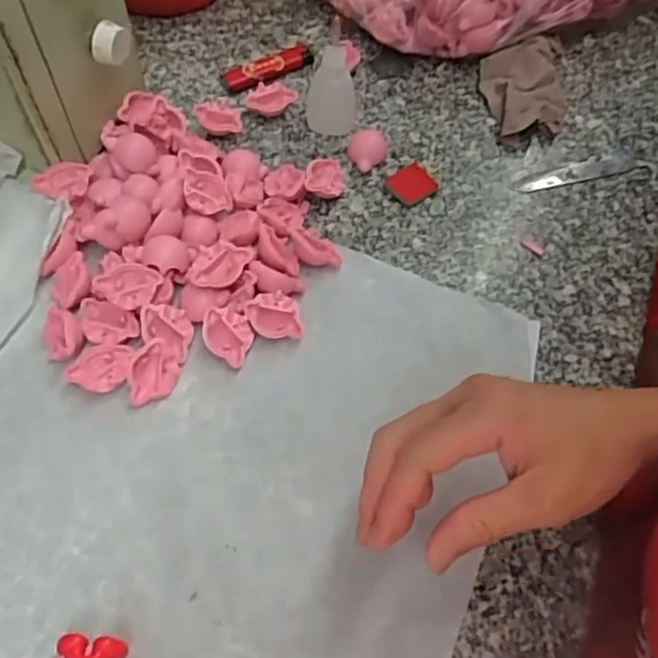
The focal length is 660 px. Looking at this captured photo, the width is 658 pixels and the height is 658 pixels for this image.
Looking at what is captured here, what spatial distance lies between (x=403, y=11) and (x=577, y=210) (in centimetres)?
20.9

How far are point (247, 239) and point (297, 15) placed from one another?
0.252 m

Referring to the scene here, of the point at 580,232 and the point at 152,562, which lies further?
the point at 580,232

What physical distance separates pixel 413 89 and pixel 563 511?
370mm

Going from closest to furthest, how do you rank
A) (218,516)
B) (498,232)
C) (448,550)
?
(448,550)
(218,516)
(498,232)

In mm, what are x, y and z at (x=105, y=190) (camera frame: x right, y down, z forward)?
(-146, -90, 429)

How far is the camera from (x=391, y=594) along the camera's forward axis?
32.8 centimetres

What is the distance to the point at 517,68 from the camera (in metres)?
0.514

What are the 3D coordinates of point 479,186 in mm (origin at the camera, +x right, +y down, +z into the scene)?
(108, -103, 472)

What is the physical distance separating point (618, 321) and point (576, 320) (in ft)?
0.089

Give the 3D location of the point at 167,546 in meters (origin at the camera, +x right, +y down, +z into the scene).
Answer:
(-0.083, 0.112, 0.338)

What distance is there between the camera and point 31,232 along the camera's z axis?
418mm

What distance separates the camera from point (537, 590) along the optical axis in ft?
1.099

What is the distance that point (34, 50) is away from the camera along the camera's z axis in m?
0.370

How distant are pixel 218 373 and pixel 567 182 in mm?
289

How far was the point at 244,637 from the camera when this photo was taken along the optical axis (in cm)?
31.7

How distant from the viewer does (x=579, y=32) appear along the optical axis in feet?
1.871

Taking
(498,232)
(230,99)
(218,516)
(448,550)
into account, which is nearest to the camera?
(448,550)

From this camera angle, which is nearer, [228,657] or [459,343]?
[228,657]

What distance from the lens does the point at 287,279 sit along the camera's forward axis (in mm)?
410

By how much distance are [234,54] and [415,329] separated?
0.286m

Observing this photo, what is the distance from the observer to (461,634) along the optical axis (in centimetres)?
32.2

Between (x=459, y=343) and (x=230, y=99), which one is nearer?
(x=459, y=343)
